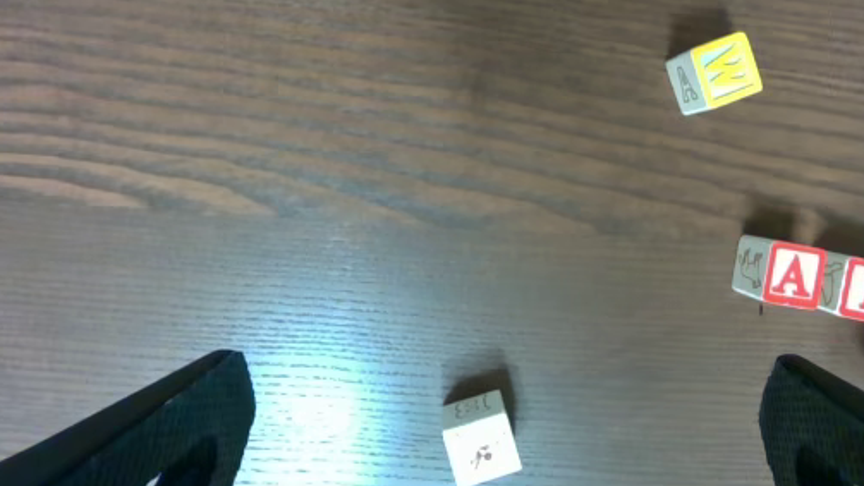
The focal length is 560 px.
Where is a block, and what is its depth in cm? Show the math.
Pixel: (481, 445)
Endpoints: (447, 449), (511, 429)
Span in the image = √((511 − 447)² + (449 − 429)²) = 67 px
Actual span ≈ 3.0 cm
Distance from the camera = focal length × actual span ÷ span in the image = 560 × 3.0 ÷ 67 = 25.1 cm
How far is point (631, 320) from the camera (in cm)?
29.1
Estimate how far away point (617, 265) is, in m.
0.29
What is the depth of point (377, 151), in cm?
27.6
